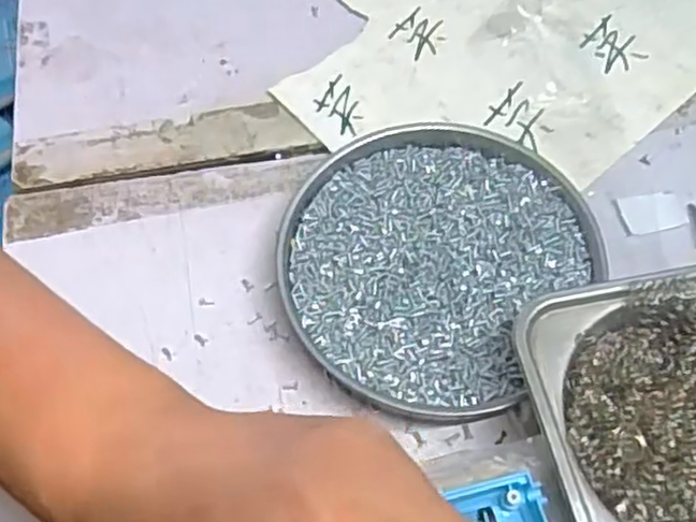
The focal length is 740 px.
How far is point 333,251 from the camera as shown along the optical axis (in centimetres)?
33.0

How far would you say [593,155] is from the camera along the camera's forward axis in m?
0.365

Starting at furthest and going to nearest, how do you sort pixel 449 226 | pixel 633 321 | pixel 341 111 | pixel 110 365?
pixel 341 111 > pixel 449 226 > pixel 633 321 > pixel 110 365

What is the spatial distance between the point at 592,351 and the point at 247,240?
0.162 metres

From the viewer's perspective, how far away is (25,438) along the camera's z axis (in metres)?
0.210

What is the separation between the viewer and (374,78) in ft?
1.265

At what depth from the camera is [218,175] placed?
367mm

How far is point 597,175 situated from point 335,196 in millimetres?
129

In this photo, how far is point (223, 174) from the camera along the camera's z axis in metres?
0.367

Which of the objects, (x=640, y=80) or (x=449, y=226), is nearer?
(x=449, y=226)

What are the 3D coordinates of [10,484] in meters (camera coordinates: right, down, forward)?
(-0.099, 0.066, 0.217)

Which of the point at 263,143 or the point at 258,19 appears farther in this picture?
the point at 258,19

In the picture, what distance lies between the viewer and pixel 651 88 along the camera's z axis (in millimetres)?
382

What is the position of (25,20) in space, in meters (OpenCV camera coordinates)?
(-0.179, -0.133, 0.410)

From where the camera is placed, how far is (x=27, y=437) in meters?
0.210

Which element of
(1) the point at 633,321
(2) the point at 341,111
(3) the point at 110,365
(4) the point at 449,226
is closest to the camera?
(3) the point at 110,365

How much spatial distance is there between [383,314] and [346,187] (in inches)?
2.48

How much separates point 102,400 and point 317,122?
0.658 ft

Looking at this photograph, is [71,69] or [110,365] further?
[71,69]

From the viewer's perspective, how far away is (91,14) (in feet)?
1.364

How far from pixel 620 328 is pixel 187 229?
0.198m

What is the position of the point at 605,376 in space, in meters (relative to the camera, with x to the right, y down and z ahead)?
(0.095, 0.043, 0.273)

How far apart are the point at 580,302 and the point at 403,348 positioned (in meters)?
0.075
